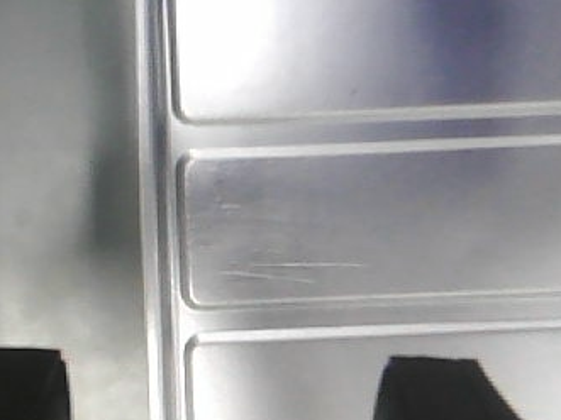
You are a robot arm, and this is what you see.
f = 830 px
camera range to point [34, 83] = 17 cm
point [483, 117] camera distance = 18 cm
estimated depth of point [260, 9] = 17 cm
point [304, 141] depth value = 18 cm
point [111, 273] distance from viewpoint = 18 cm
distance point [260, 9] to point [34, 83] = 5 cm
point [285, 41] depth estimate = 17 cm
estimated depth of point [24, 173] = 17 cm
